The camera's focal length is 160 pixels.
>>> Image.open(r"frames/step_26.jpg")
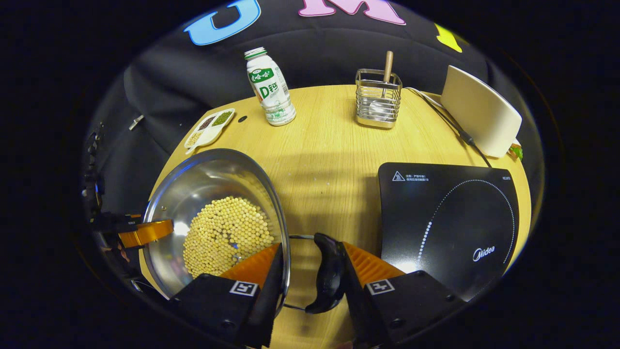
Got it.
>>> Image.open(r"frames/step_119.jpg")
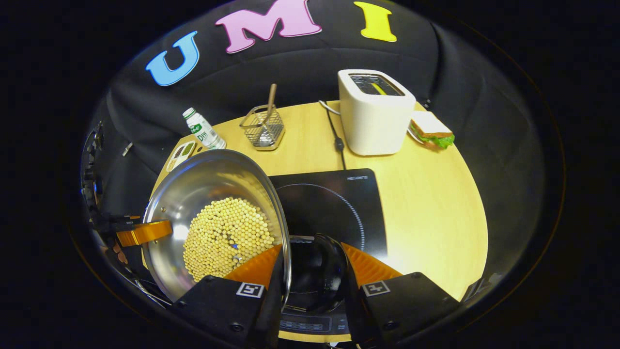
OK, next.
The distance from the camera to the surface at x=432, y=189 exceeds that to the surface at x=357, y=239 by 0.054 m.
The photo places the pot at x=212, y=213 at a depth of 0.201 m.
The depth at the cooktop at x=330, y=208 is 0.237 m.
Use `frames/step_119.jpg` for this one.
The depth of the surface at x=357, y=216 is 0.221 m.
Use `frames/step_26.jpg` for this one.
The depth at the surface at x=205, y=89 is 0.432 m.
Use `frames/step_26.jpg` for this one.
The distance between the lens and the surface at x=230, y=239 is 0.175 m.
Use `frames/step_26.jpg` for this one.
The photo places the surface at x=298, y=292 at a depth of 0.138 m.
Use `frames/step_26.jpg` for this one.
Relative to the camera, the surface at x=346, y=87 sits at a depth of 0.395 m.
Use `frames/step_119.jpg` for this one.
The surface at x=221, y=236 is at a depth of 0.179 m.
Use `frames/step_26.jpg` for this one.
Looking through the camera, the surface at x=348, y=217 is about 0.186 m away.
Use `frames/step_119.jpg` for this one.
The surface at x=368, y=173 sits 0.259 m from the camera.
